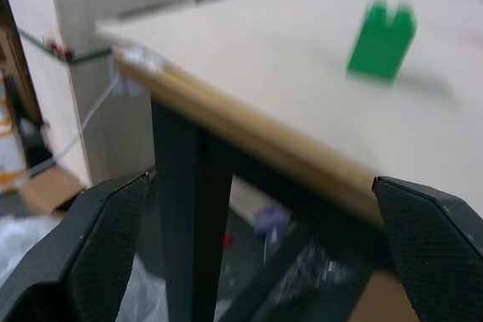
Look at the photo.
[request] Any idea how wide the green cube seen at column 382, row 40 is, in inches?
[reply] 1.3
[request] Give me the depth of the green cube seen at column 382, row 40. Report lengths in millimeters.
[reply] 223
